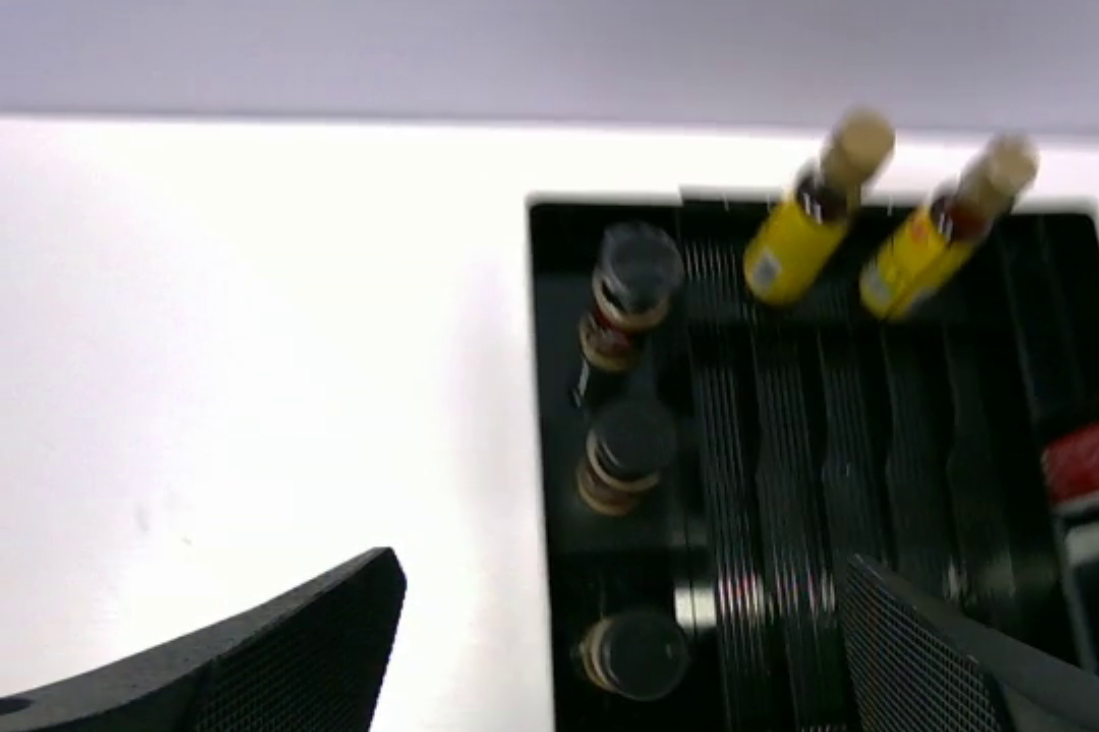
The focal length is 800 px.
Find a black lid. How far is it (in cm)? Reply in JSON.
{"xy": [644, 653], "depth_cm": 35.4}
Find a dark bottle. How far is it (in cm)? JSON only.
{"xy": [631, 444], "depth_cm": 37.5}
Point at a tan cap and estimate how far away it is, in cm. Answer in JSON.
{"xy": [861, 145], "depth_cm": 37.8}
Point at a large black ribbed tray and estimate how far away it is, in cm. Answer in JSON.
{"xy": [839, 434], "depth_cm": 51.0}
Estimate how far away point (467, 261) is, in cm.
50.3
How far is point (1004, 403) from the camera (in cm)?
51.1
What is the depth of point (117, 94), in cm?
46.9
